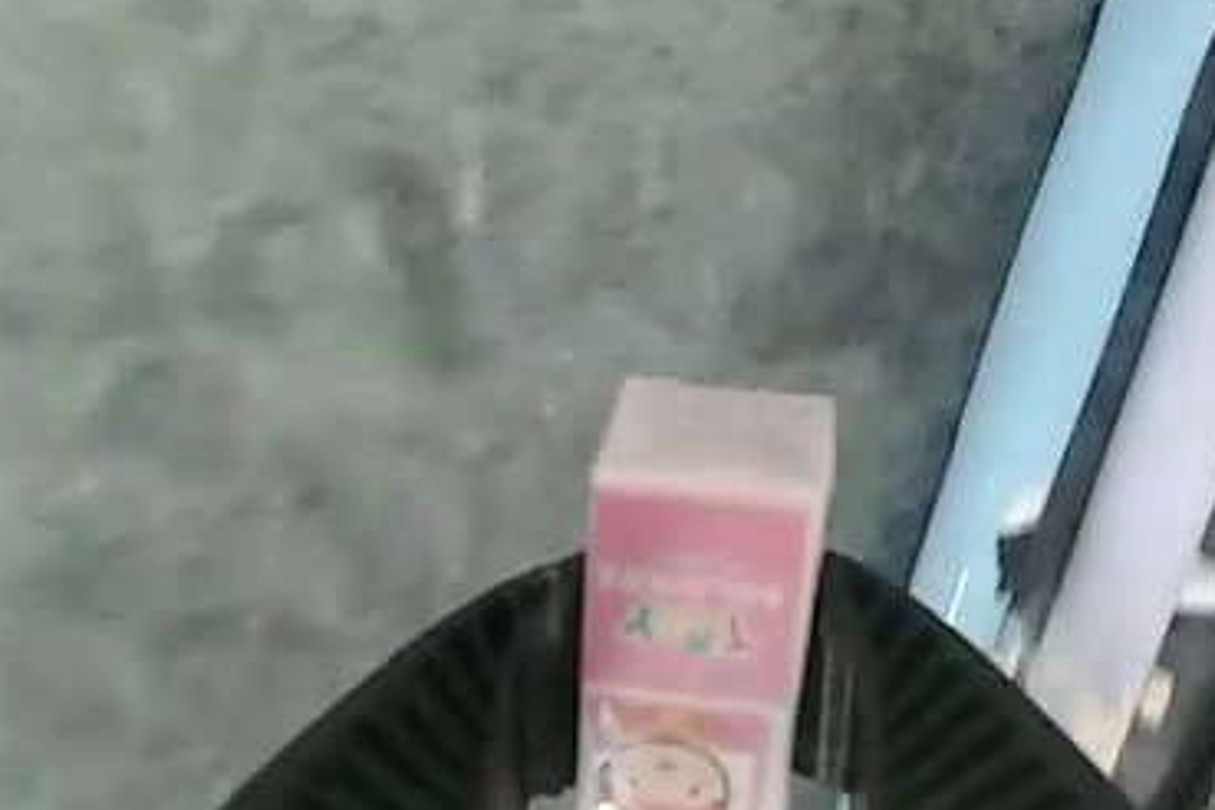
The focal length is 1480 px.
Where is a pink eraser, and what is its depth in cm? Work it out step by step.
Pixel: (709, 488)
Opposite edges: (582, 729), (787, 755)
Apparent span = √((787 - 582)² + (755 - 729)²) = 207 px
Physical span ≈ 1.7 cm
Distance from the camera = focal length × physical span / apparent span = 1480 × 1.7 / 207 = 12.2 cm
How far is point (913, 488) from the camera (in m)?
0.169
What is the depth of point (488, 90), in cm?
15.5
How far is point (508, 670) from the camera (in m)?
0.116
